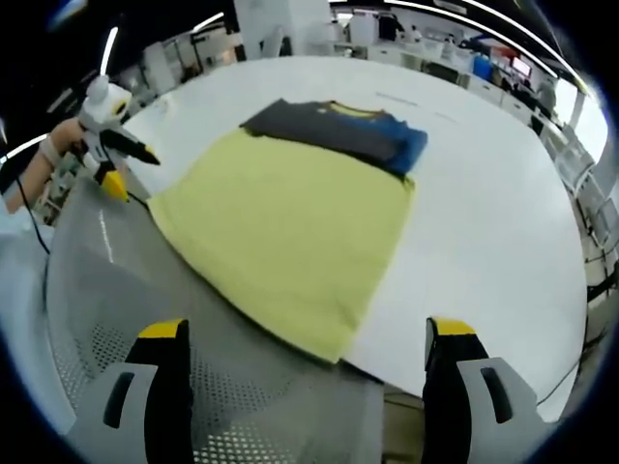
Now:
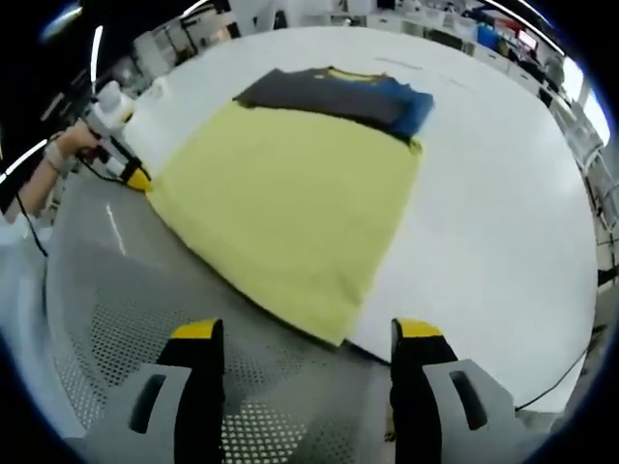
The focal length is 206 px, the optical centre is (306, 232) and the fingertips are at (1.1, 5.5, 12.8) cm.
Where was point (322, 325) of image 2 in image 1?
[319, 344]
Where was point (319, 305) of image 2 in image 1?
[317, 327]
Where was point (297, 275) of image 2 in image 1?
[296, 299]
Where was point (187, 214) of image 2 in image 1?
[190, 233]
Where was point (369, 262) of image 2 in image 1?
[364, 289]
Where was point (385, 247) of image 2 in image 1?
[379, 276]
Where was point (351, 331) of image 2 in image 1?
[347, 351]
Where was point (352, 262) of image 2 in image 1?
[349, 288]
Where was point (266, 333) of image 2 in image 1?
[264, 351]
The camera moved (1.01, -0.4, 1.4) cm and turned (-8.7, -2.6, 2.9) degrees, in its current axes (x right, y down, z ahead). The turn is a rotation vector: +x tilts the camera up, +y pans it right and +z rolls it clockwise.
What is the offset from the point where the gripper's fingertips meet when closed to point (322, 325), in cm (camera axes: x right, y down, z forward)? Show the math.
Match in image 1: (319, 344)
Lens distortion: too large to triangulate
Depth by eye ~ 15.1 cm
Right of the camera ~ 1.3 cm
Down from the camera ~ 7.4 cm
From the fingertips = (right, down, depth) - fingertips = (1.3, 7.4, 15.1) - (1.1, 5.5, 12.8) = (0.2, 1.9, 2.3) cm
Between the fingers? no
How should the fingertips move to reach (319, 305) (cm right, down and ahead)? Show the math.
Match in image 1: (317, 327)
Lens distortion: too large to triangulate
Depth by eye ~ 15.9 cm
Right of the camera ~ 1.1 cm
Down from the camera ~ 6.0 cm
From the fingertips = (right, down, depth) - fingertips = (1.1, 6.0, 15.9) - (1.1, 5.5, 12.8) = (0.0, 0.5, 3.1) cm
Between the fingers? no
